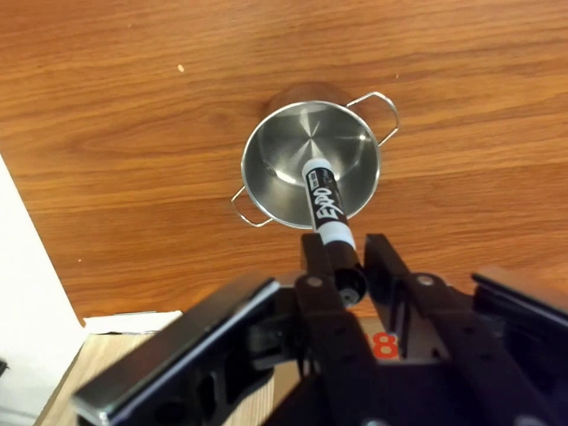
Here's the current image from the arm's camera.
How far would I have to move to get from the spot at pixel column 446, row 252 to the spot at pixel column 524, row 178 in a straight line in cm? Just the number.
=> 9.2
Please verify whether the lens is less than 48 centimetres from the spot at pixel column 519, row 189.
=> Yes
Say which is more distant from the camera: the spot at pixel column 335, row 373 or the spot at pixel column 446, row 252.
=> spot at pixel column 446, row 252
Say the depth of the spot at pixel column 176, row 358. (in cm) Just the number.
=> 9.2
How far does the spot at pixel column 102, row 162 lie from the point of view of this shot in cm? Just the number.
=> 39.1
Please verify whether the lens is less than 60 centimetres from the spot at pixel column 524, row 178.
=> Yes
Tell me the distance between the camera and the spot at pixel column 25, row 380. (in cm) Just the number.
=> 190.5
